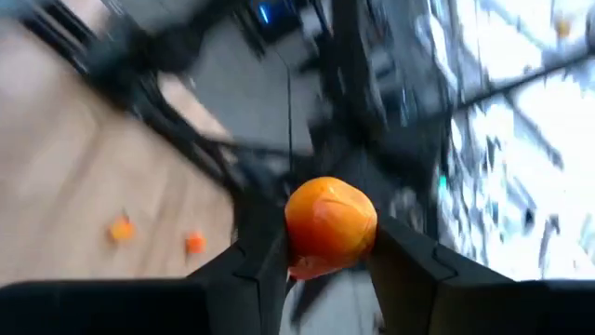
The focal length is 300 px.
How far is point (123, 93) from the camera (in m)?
0.504
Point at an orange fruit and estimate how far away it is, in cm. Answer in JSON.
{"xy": [331, 218], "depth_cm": 8.8}
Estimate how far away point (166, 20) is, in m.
0.451
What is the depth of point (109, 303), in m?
0.034
